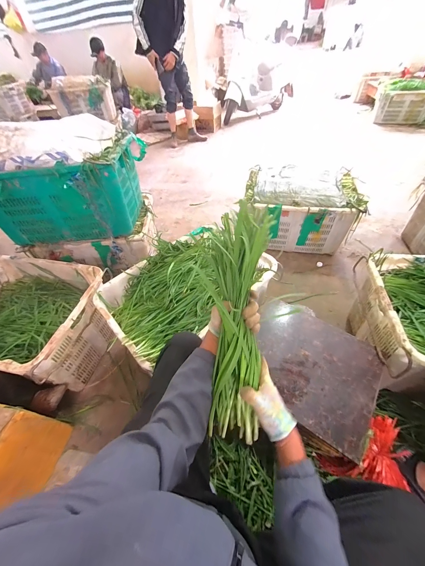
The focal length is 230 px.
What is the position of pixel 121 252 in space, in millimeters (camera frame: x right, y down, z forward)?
(-498, -166, 1241)

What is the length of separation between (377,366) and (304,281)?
768 millimetres

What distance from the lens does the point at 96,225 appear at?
1078mm

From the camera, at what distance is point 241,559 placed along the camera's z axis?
251 mm

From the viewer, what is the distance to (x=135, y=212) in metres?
1.213

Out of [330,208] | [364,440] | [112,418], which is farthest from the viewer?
[330,208]

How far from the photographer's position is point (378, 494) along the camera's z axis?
44.0 centimetres

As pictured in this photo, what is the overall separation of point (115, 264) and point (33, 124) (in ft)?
2.252

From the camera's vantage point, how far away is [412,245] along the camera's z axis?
141.1cm

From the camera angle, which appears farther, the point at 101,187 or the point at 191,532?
the point at 101,187

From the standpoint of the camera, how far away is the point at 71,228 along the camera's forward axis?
3.604ft

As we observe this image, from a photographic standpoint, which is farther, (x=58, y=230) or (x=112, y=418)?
(x=58, y=230)

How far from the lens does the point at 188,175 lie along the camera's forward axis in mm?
2571

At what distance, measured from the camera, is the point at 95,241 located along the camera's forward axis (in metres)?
1.162

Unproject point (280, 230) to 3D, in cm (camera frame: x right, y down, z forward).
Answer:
(41.8, -32.2, 139.6)

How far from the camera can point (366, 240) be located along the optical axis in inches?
64.92

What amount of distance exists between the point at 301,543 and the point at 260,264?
32.68 inches

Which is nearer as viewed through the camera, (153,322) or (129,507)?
(129,507)

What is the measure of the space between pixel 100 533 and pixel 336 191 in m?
1.510

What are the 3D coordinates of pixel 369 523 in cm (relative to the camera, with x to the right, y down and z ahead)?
(29.5, 45.3, 42.4)

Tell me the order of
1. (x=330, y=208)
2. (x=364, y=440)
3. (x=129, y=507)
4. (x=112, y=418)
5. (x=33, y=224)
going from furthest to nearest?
(x=330, y=208)
(x=33, y=224)
(x=112, y=418)
(x=364, y=440)
(x=129, y=507)

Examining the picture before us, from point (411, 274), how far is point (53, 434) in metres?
1.497

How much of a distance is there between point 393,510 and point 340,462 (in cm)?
35.1
